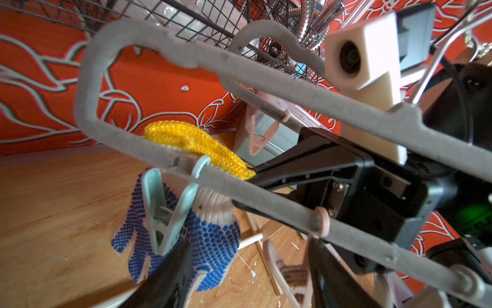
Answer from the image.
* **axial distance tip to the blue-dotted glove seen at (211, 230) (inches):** 0.8
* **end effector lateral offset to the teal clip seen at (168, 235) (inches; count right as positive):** -2.0
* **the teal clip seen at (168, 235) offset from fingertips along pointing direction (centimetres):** 1.1
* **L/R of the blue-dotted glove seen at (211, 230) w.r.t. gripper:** left
